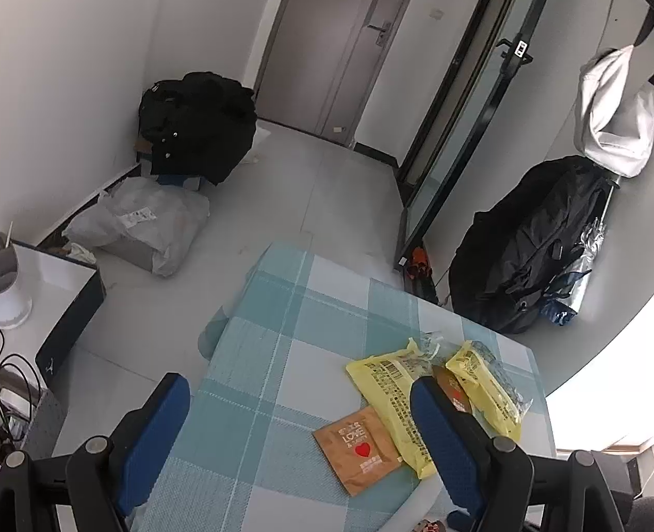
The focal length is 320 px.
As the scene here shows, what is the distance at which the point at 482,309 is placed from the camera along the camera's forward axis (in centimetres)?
58.9

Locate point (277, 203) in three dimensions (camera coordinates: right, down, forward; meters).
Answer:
(-0.196, -0.256, 1.267)

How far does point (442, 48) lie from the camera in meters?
1.722

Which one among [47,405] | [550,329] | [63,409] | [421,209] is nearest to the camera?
[47,405]

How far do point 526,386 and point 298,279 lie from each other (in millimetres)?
336

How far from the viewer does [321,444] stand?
0.209 metres

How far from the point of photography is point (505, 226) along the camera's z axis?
0.573 metres

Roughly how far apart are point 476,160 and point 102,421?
1291 millimetres

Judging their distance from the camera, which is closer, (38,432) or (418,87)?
(38,432)

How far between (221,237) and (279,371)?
810 millimetres

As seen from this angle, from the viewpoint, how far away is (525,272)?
517 mm

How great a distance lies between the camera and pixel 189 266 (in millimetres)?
833

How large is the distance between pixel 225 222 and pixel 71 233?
533mm

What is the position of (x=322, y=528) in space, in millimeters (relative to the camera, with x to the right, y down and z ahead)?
(2, 176, 161)

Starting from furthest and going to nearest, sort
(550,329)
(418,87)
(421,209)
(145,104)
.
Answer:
(418,87) > (421,209) > (145,104) > (550,329)

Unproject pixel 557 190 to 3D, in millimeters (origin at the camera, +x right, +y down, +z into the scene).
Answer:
(420, -147, 454)

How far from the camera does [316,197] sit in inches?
56.27

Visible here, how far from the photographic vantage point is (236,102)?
3.146ft

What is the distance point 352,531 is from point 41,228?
928 mm

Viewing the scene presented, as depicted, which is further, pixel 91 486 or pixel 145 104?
pixel 145 104

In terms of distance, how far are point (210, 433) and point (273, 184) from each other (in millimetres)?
1299

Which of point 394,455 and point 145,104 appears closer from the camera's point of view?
point 394,455

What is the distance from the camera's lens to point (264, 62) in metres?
1.894
